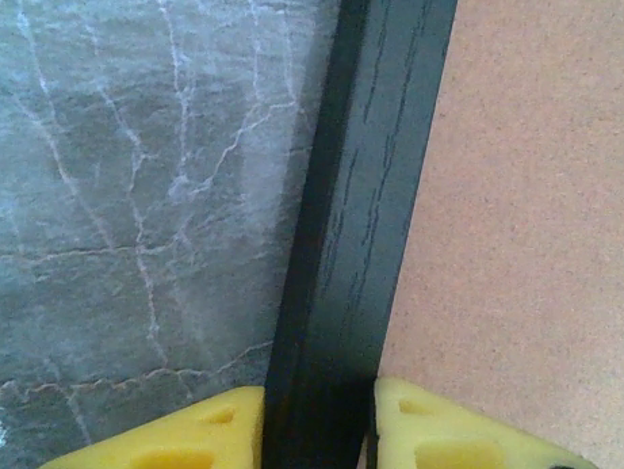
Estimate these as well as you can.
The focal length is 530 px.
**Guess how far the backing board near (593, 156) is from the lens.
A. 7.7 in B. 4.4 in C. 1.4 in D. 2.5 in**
B

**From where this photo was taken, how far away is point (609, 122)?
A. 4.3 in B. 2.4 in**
A

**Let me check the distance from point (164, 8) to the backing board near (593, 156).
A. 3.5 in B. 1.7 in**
A

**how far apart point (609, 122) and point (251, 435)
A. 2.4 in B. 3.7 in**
B

